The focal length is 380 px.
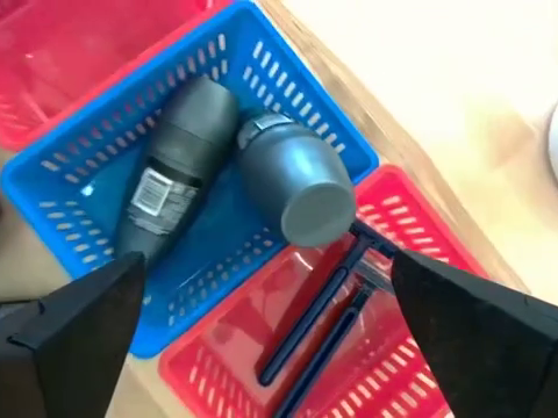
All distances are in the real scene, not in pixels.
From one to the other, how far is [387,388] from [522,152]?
0.625ft

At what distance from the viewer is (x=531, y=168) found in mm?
283

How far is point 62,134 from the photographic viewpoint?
0.549 ft

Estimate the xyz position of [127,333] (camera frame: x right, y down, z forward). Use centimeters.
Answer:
(-3.7, 3.1, 8.9)

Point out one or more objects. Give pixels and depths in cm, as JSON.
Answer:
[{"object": "blue basket", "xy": [105, 251], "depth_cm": 20.2}]

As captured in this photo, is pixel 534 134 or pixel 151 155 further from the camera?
pixel 534 134

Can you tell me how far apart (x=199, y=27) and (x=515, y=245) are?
25.2 cm

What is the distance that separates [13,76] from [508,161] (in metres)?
0.335

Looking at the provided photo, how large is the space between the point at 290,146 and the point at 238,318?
12.1 centimetres

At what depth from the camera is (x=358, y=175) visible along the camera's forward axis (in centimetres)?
19.7

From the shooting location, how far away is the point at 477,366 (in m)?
0.080

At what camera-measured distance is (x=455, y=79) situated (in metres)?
0.277

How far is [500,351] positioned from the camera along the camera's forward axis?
74 millimetres

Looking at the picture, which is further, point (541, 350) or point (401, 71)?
point (401, 71)

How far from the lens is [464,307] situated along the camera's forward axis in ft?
0.269

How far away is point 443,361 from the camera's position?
9.0cm

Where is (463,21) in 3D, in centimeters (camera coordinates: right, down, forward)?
(13.1, -13.5, 28.1)

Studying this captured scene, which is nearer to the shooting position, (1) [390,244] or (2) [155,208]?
(2) [155,208]
